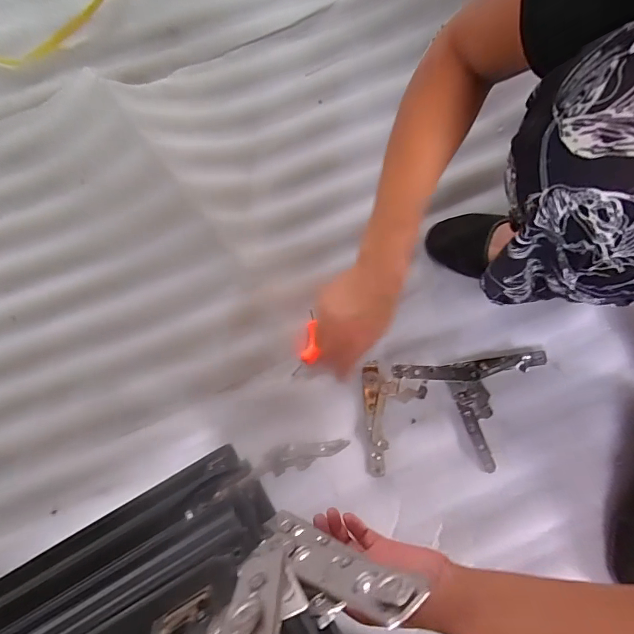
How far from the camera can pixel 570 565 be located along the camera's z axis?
0.533m

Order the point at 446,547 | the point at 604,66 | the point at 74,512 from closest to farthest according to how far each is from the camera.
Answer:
1. the point at 604,66
2. the point at 74,512
3. the point at 446,547

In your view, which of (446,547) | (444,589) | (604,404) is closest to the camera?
(444,589)

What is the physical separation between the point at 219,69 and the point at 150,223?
0.288 m

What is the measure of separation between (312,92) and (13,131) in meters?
0.462

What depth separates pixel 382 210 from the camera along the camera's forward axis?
42.3 centimetres

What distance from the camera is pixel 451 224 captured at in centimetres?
58.6

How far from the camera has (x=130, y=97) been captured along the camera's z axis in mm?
505

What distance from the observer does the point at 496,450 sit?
556mm

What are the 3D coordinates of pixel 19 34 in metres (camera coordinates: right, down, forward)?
(-0.478, -0.455, 0.567)

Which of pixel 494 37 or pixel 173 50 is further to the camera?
pixel 173 50

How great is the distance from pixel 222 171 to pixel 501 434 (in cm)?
52.6

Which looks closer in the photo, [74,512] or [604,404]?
[74,512]

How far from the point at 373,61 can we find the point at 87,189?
496 mm

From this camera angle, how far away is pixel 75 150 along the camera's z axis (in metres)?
0.522

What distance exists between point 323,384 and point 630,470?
416 mm

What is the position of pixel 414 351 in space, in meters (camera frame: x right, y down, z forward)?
(0.131, 0.047, 0.570)

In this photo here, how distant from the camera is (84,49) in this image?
0.561 m

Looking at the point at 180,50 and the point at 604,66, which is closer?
the point at 604,66

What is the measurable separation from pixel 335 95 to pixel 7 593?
0.767 meters

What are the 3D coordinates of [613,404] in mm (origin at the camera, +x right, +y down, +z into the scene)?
(395, 116, 587)

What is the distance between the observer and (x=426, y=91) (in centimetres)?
38.0

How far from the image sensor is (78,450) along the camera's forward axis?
0.488 metres
